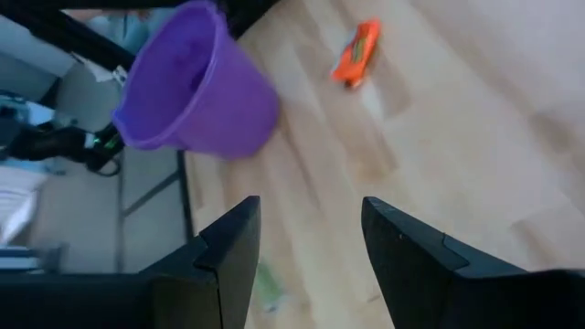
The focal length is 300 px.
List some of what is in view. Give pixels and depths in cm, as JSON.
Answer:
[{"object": "orange candy", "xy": [356, 51], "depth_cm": 31.9}]

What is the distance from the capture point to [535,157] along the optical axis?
21.5cm

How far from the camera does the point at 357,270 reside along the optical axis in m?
0.26

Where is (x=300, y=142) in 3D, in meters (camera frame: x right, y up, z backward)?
(0.010, 0.026, -0.346)

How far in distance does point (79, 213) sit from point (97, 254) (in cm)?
70.3

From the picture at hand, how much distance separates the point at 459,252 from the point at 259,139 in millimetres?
304

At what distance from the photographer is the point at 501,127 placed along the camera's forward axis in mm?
233

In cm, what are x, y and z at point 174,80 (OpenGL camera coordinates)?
(-15.3, 10.8, -38.4)

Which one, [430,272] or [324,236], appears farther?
[324,236]

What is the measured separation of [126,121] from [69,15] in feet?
0.73

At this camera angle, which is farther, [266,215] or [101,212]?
[101,212]

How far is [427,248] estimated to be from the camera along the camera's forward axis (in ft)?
0.22

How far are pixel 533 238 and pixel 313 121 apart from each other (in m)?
0.22

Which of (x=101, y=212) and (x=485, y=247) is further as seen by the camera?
(x=101, y=212)

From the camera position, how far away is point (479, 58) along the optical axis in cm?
25.8

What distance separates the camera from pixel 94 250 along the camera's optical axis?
7.730 ft

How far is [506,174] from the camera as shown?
22.2cm

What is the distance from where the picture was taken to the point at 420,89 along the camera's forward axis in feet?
0.92
